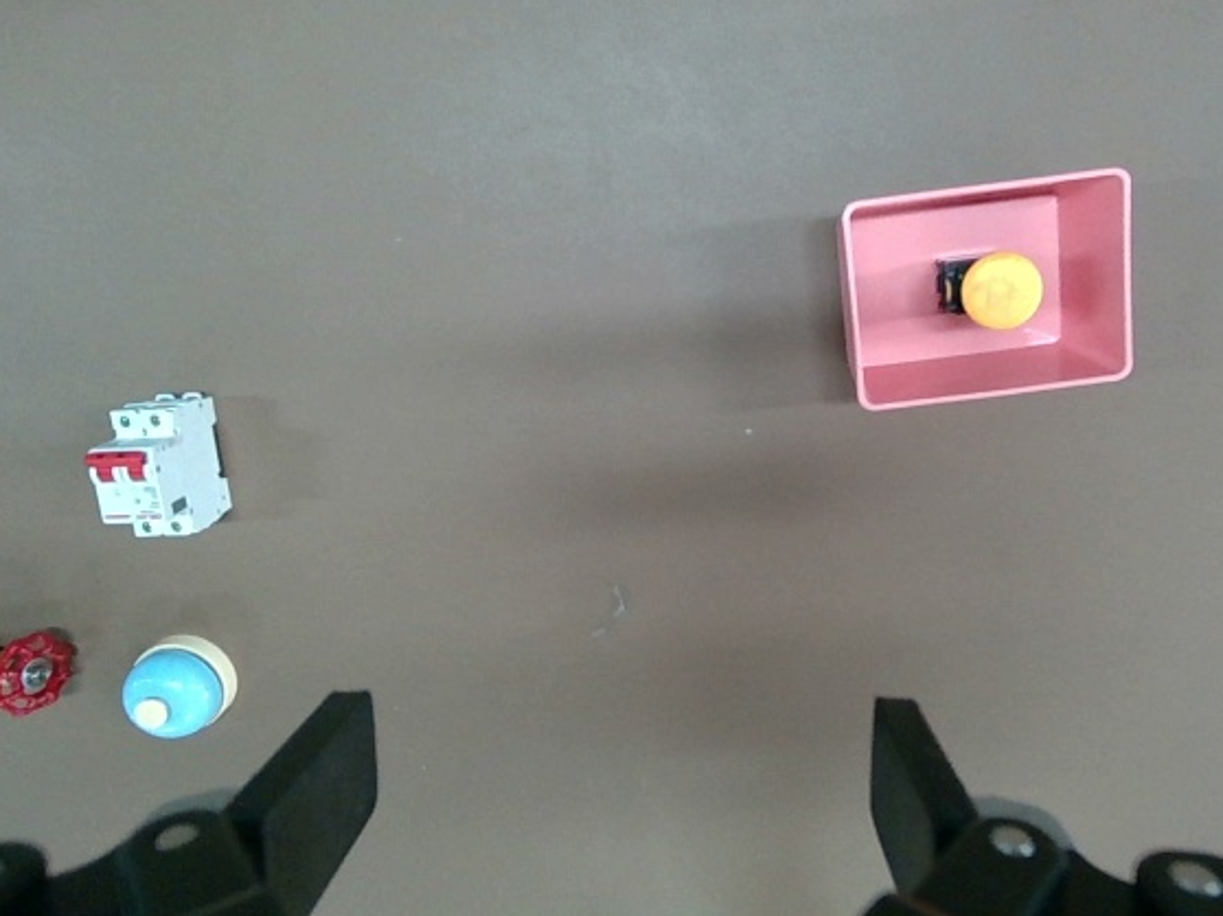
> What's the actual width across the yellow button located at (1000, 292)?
Approx. 0.040 metres.
